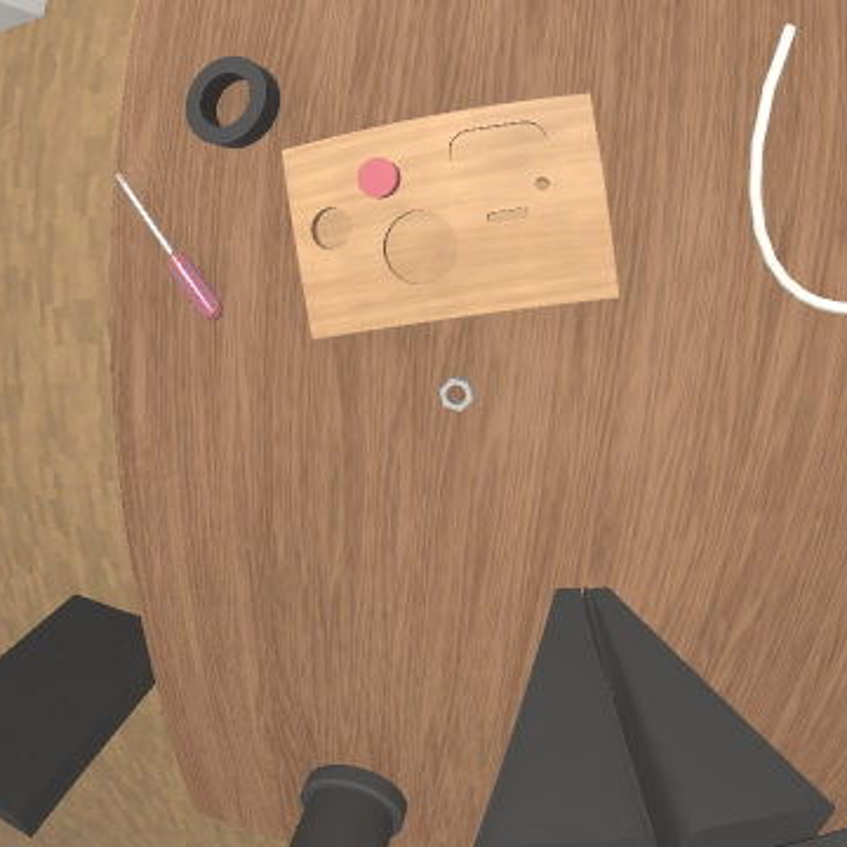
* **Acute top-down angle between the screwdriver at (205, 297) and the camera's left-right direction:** 51 deg
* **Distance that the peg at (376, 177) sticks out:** 0.8 cm
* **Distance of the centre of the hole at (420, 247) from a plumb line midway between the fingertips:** 9.7 cm
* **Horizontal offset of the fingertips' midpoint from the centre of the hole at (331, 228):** 14.0 cm
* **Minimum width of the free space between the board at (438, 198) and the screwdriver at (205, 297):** 5.8 cm
